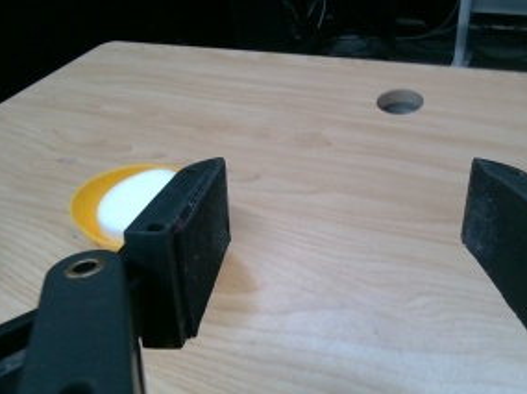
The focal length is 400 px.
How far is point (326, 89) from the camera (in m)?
0.473
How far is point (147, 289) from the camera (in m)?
0.070
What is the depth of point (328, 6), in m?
1.859
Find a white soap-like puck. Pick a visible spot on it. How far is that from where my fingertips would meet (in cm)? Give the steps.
Where the fingertips would meet: at (345, 195), depth ≈ 11.2 cm
White soap-like puck: at (130, 195), depth ≈ 27.9 cm
Forward = object depth - fingertip depth = 27.9 - 11.2 = 16.7 cm
Right of the fingertips ≈ -13.6 cm
Down from the fingertips ≈ 1.0 cm
Distance = sqrt(forward^2 + right^2 + down^2) = sqrt(16.7^2 + (-13.6)^2 + 1.0^2) = 21.6 cm
